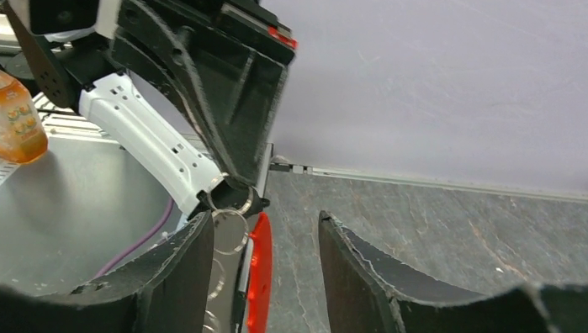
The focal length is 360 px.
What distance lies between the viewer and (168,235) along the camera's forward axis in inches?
21.83

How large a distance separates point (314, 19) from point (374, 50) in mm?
118

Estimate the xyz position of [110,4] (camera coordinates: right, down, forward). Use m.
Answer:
(-0.110, -0.097, 0.212)

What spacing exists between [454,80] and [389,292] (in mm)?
678

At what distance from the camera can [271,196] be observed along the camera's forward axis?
0.652 metres

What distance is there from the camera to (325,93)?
2.283ft

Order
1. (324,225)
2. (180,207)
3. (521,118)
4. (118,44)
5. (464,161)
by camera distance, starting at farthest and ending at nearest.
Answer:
(464,161) → (521,118) → (180,207) → (118,44) → (324,225)

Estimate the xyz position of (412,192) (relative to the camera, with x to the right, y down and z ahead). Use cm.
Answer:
(22.2, 4.9, 69.8)

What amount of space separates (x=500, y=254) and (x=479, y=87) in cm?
29.2

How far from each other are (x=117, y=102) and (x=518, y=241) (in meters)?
0.651

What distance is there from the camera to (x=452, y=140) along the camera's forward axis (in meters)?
0.744

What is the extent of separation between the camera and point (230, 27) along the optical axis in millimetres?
207

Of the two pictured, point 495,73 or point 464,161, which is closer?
point 495,73

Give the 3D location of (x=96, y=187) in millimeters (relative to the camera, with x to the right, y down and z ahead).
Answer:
(-350, 38, 619)

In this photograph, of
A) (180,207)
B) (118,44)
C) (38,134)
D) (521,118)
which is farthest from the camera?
(521,118)

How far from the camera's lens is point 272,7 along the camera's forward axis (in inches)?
23.82

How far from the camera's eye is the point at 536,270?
1.909ft

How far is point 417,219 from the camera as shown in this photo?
0.643 metres

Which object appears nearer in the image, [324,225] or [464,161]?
[324,225]

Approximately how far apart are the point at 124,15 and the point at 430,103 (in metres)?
0.614

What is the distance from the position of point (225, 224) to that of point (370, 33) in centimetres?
53.3

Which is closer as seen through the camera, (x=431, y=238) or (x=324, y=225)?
(x=324, y=225)

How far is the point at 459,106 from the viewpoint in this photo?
69.9 centimetres
